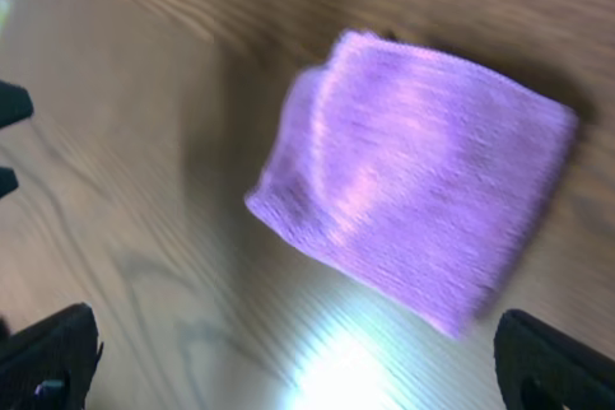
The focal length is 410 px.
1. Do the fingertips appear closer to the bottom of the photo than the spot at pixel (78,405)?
No.
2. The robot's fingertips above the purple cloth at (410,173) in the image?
No.
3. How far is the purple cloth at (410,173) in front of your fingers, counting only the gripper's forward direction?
5.0 inches.
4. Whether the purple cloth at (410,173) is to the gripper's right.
Yes.
